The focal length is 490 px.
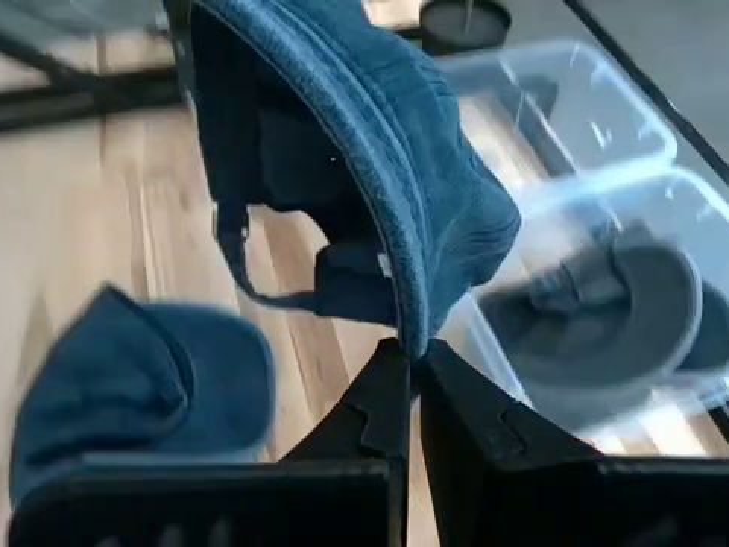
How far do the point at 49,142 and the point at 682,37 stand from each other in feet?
8.561

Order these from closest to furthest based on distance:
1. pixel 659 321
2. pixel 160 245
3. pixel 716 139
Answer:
pixel 659 321 → pixel 160 245 → pixel 716 139

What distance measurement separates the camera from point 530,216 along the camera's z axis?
41.3cm

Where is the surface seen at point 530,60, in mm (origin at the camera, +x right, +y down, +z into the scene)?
(182, -233, 536)

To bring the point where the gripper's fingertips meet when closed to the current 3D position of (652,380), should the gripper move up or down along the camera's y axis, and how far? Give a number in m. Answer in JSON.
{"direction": "down", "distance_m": 0.050}

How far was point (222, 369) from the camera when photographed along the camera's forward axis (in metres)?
0.464

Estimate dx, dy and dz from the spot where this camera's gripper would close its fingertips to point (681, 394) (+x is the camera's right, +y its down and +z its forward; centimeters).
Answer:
(19.8, 6.1, 21.3)

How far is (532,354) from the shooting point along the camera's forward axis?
0.440 metres

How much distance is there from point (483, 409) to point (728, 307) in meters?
0.399

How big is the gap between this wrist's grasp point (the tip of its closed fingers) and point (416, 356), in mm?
15

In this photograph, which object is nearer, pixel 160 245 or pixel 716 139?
pixel 160 245

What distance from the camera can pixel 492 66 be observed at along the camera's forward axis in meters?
0.537

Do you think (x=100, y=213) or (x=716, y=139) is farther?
(x=716, y=139)

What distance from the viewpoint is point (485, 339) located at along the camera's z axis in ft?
1.092

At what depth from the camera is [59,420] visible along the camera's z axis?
424mm

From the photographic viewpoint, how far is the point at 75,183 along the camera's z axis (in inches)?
23.62

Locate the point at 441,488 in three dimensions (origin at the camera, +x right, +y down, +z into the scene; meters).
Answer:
(0.013, 0.036, 0.082)

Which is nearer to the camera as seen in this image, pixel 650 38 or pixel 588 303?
pixel 588 303

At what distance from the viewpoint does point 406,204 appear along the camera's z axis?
95 mm

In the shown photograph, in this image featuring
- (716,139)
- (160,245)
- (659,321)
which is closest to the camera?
(659,321)

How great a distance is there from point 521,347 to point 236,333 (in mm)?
266

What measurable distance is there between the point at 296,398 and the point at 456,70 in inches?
15.08

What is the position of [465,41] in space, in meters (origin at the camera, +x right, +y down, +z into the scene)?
(0.127, -0.290, 0.616)

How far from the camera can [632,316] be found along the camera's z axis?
1.294ft

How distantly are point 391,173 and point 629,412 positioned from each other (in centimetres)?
30.6

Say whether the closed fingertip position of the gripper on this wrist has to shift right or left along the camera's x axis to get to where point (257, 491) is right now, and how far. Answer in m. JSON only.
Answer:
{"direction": "left", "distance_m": 0.020}

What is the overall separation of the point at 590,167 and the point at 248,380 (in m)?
0.437
